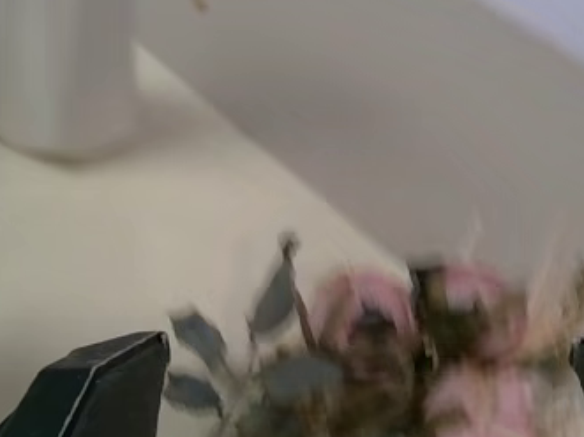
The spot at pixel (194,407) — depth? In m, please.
around 0.256 m

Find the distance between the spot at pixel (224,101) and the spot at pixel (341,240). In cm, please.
around 13.6 cm

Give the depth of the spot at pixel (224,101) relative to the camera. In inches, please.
around 18.1 in

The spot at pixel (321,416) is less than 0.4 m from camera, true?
yes

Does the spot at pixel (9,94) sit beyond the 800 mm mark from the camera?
no

